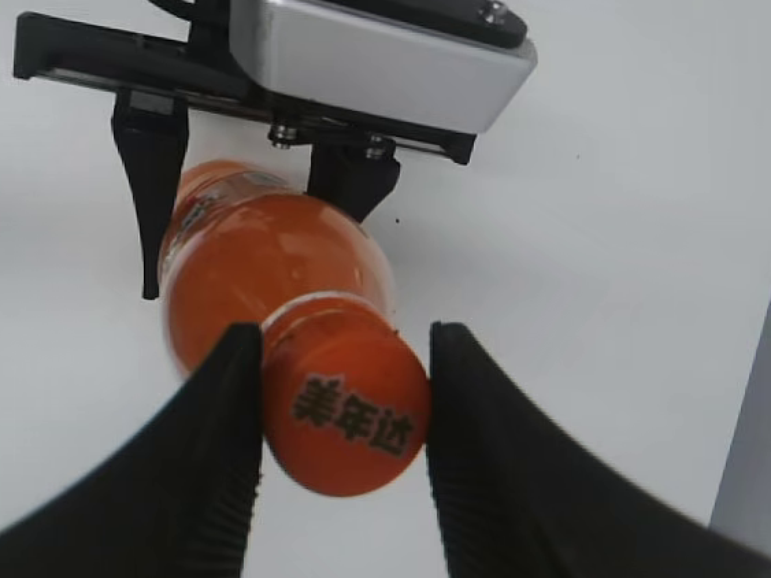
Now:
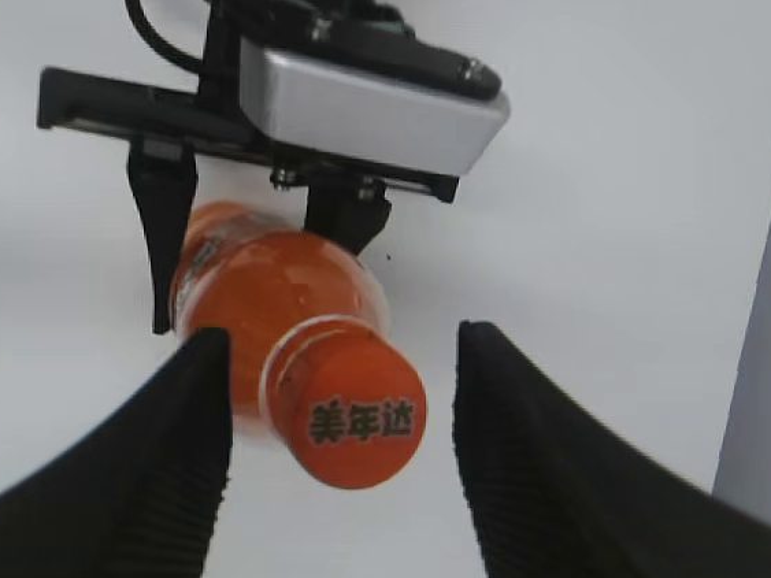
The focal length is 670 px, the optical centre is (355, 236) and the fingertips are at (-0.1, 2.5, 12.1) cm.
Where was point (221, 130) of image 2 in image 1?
[214, 82]
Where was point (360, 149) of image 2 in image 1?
[367, 104]
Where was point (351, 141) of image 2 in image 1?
[355, 93]
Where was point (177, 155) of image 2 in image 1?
[167, 109]
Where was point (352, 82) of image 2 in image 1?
[357, 25]
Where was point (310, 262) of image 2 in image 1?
[307, 229]
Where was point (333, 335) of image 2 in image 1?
[328, 316]
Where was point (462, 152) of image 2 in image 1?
[480, 107]
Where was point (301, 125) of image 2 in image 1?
[299, 73]
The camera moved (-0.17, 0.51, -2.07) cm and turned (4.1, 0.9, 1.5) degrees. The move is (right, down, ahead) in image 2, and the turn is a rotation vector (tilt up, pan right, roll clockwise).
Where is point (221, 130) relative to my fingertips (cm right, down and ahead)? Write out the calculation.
Same point in image 1: (214, 82)
Lens distortion: small
Without the rotation = (214, 82) rotated by (-4.1, -0.9, -1.5) degrees = (202, 135)
Disparity in x = 202 - 221 = -19 px
Pixels from centre = 202 - 355 = -153 px
Depth = (focal length · move right - pixels from centre · move ahead) / disparity = (670 · (-0.17) - (-153) · (-2.07)) / (-19) = (-113.9 - 316.71) / (-19) = -430.61 / (-19) = 22.7 cm
Right of the camera = (x - centre x) · depth / focal length = (221 - 355) · 22.7 / 670 = -4.5 cm
Down from the camera = (y - centre y) · depth / focal length = (130 - 236) · 22.7 / 670 = -3.6 cm
From the fingertips = (right, down, depth) - fingertips = (-4.5, -3.6, 22.7) - (-0.1, 2.5, 12.1) = (-4.4, -6.1, 10.6) cm
Between the fingers? no
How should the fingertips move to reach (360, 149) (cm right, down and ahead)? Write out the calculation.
Same point in image 1: (367, 104)
Lens distortion: small, but the parallax is too slight for a reliable depth
Depth ≈ 18.4 cm
Right of the camera = (x - centre x) · depth / focal length = (360 - 355) · 18.4 / 670 = 0.1 cm
Down from the camera = (y - centre y) · depth / focal length = (149 - 236) · 18.4 / 670 = -2.4 cm
From the fingertips = (right, down, depth) - fingertips = (0.1, -2.4, 18.4) - (-0.1, 2.5, 12.1) = (0.2, -4.9, 6.3) cm
Between the fingers? no
